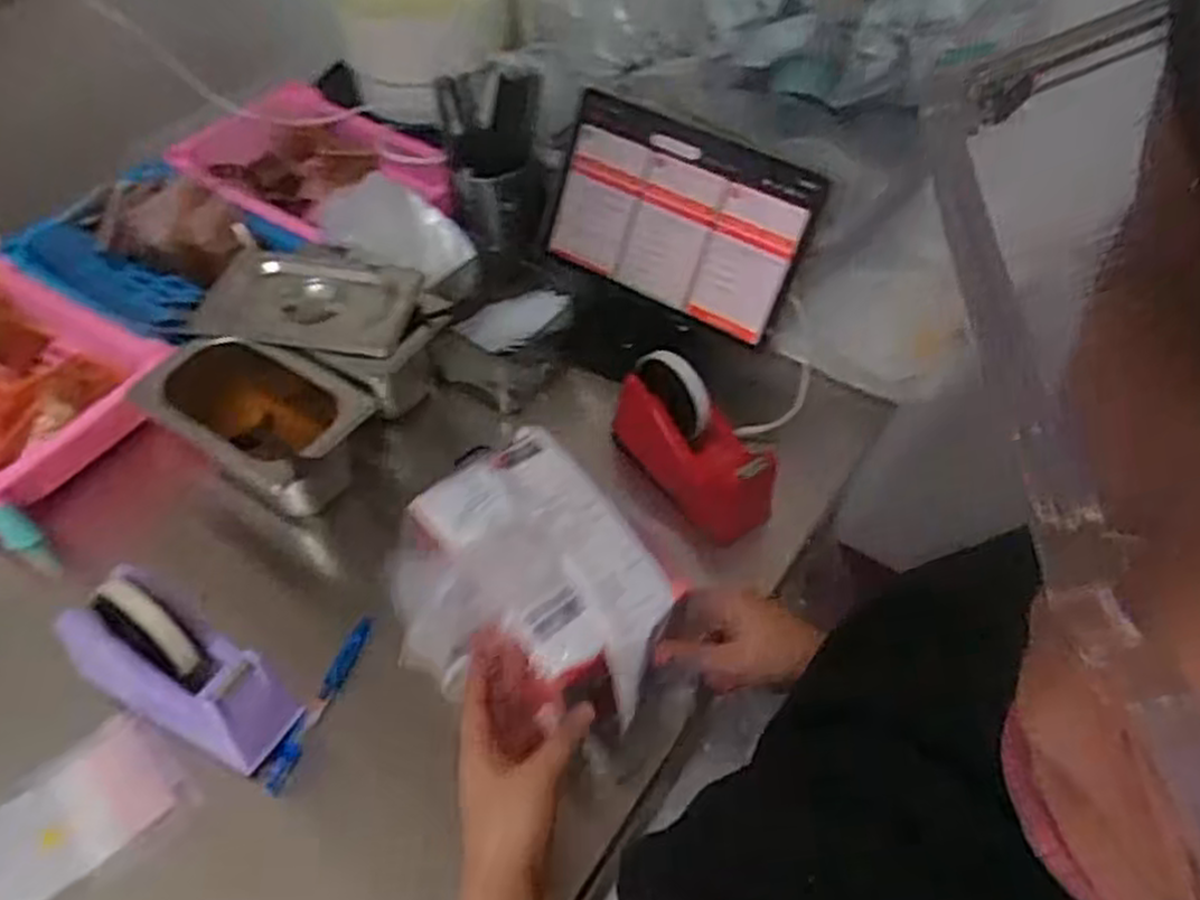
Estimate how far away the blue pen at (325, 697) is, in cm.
62.0
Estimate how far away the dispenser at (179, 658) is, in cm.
57.2
